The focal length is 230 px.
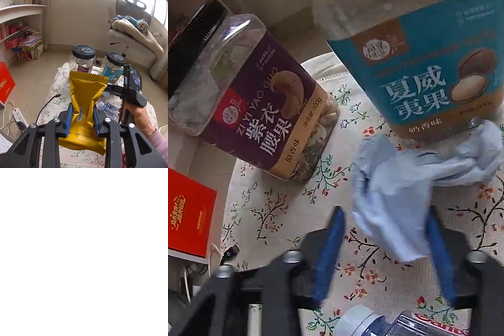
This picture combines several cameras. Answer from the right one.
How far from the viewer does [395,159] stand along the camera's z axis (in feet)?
0.381

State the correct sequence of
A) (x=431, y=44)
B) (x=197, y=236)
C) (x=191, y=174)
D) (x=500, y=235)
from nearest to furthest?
1. (x=431, y=44)
2. (x=500, y=235)
3. (x=197, y=236)
4. (x=191, y=174)

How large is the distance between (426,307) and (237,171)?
0.270m

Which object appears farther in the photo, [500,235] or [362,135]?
[362,135]

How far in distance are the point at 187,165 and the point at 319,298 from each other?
4.251ft

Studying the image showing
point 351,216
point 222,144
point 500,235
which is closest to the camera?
point 500,235

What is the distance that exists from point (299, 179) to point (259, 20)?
14.2 centimetres

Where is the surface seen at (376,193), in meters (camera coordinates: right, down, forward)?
(0.019, 0.012, 0.111)

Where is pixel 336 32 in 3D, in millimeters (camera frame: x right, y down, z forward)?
(-2, -59, 92)

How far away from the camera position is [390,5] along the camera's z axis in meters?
0.075

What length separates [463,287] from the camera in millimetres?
61

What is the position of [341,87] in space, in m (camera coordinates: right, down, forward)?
(0.004, -0.086, 0.243)

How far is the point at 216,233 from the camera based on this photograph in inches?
28.91

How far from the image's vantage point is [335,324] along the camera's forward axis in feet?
0.519

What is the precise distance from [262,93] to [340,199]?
10.3 cm

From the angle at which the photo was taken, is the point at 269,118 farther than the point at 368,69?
Yes

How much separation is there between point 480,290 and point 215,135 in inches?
6.64

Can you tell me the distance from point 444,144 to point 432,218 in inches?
3.19

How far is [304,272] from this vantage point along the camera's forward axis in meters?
0.080

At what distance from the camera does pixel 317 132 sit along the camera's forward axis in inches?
8.50

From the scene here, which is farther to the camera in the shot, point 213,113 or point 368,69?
point 213,113

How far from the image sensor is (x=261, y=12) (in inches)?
35.82

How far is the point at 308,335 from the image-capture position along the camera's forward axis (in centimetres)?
16.5
